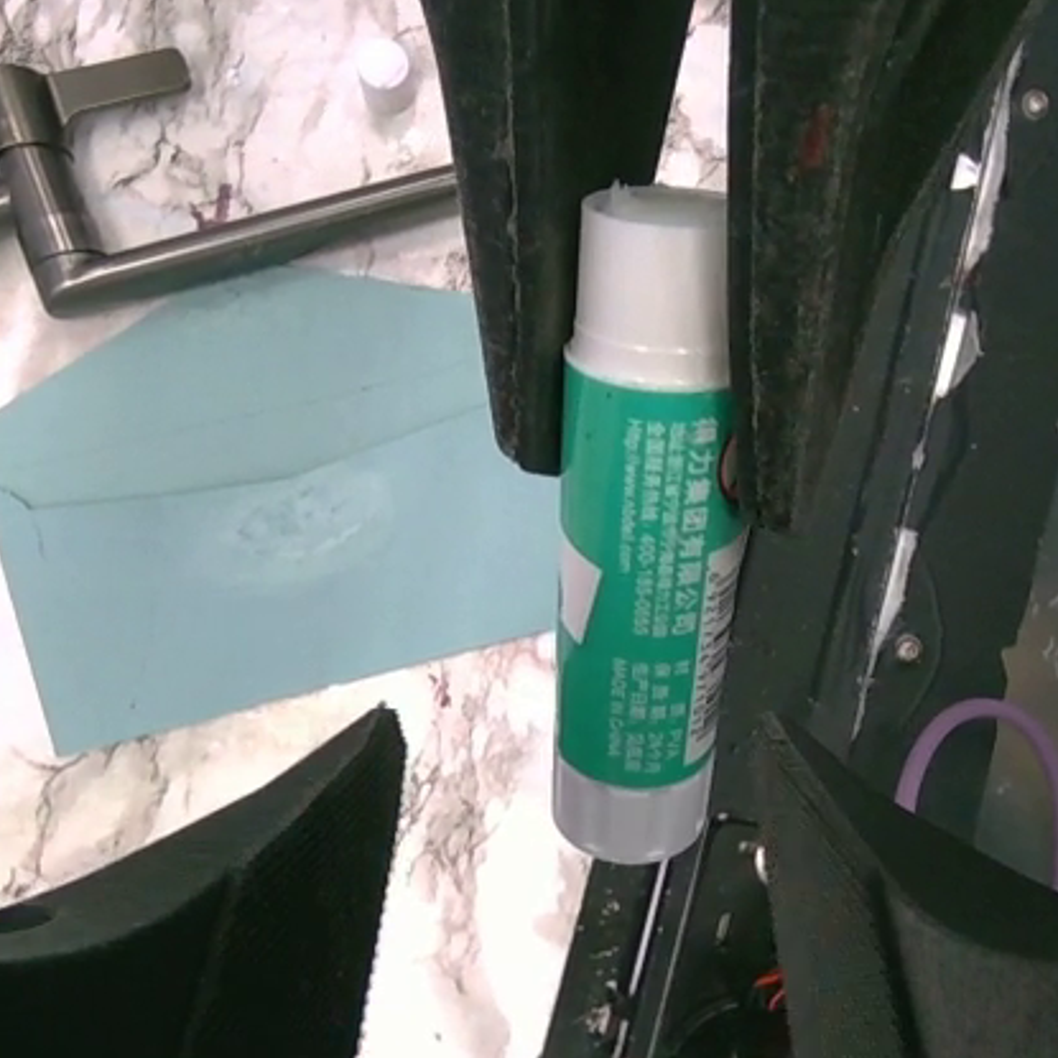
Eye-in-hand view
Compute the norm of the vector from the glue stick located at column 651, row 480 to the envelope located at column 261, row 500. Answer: 32.8 centimetres
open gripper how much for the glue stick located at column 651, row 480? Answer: 1.8 centimetres
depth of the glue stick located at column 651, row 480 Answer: 9.2 centimetres
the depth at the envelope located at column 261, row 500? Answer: 38.6 centimetres
